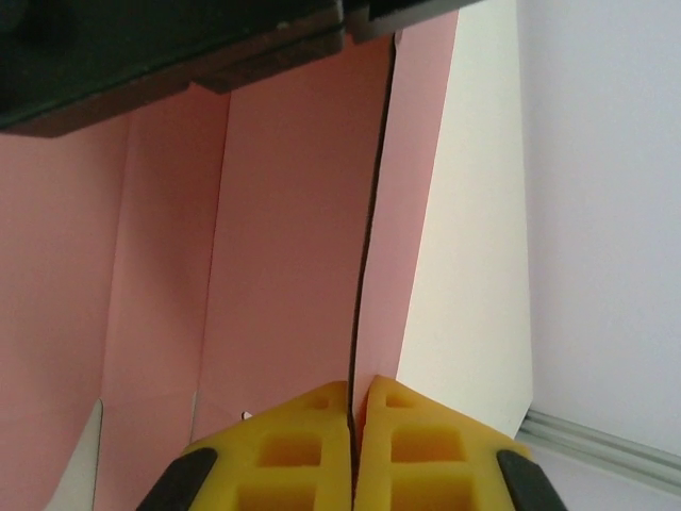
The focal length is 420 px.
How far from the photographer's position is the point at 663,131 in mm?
392

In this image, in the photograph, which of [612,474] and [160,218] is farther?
[612,474]

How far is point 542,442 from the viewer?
609 mm

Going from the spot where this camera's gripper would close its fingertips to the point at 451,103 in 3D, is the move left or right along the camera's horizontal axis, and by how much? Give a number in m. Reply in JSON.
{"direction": "right", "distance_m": 0.086}

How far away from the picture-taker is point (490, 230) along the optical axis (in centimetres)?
41.0

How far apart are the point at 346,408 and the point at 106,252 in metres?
0.104

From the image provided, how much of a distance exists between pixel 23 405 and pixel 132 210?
69 millimetres

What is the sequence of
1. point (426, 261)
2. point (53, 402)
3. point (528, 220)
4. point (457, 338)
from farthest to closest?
point (528, 220) > point (457, 338) > point (426, 261) > point (53, 402)

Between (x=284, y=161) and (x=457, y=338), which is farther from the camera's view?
(x=457, y=338)

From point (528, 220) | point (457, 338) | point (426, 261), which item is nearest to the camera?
point (426, 261)

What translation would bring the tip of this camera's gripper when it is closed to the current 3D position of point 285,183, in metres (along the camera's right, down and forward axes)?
(-0.020, -0.060, 0.049)

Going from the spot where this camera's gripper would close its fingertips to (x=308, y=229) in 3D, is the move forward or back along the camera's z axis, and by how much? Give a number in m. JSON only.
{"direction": "forward", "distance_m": 0.044}

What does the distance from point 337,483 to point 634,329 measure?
54.7cm

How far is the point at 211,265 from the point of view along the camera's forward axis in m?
0.165

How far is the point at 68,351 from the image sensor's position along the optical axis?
0.134 metres

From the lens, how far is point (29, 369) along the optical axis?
12.5 centimetres

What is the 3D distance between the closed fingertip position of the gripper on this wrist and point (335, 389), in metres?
0.010

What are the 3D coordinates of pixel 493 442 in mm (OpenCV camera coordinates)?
(24, 30, 66)

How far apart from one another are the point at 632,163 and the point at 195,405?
18.11 inches

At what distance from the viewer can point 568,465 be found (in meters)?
0.586

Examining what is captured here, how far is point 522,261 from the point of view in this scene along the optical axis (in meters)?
0.498

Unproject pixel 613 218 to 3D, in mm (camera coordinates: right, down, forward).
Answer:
(296, -40, 450)

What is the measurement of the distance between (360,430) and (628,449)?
2.116 ft

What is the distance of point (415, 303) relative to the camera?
0.314m

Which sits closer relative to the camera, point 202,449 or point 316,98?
point 202,449

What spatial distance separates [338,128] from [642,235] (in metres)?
0.444

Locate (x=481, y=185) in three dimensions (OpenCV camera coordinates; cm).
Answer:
(12.9, -6.4, 38.6)
